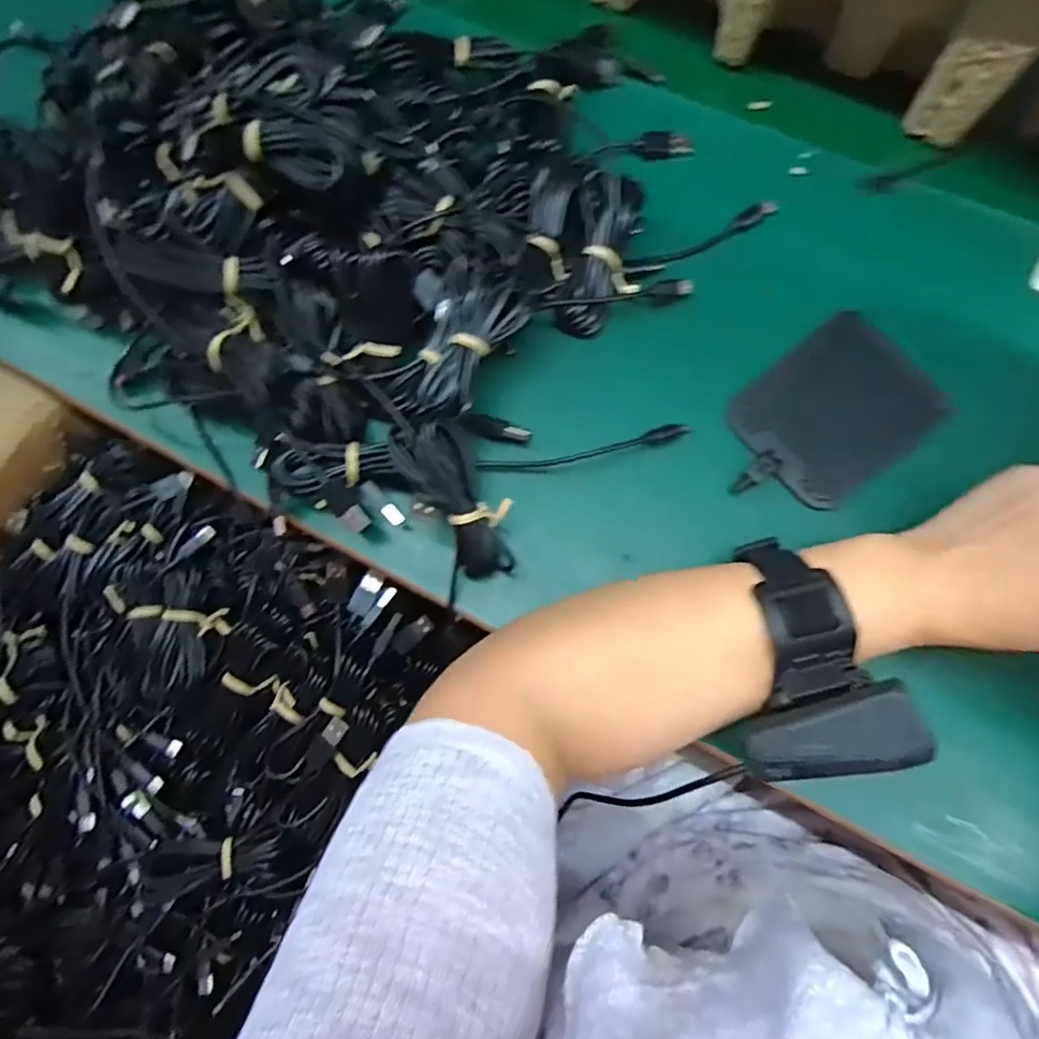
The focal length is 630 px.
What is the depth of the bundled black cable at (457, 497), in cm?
32.5
